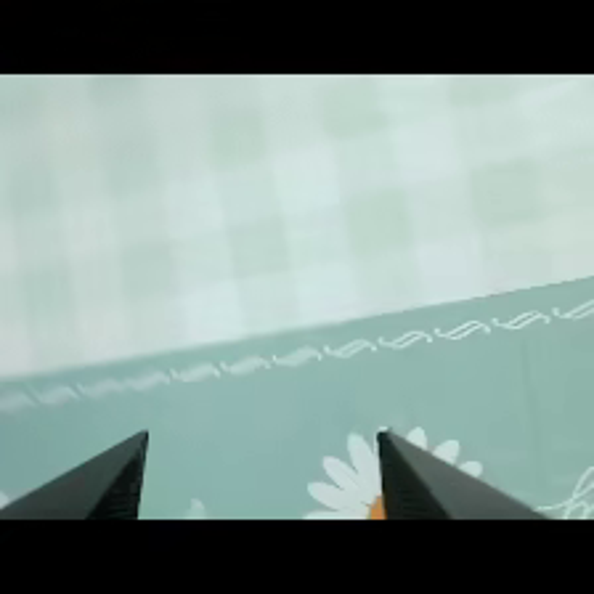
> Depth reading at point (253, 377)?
approximately 42.8 centimetres
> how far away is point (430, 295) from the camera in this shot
approximately 40.5 centimetres
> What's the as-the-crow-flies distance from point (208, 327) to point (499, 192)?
approximately 21.6 centimetres
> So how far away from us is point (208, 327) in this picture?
approximately 43.7 centimetres
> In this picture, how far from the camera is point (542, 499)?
approximately 38.7 centimetres
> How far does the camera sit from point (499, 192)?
approximately 39.7 centimetres
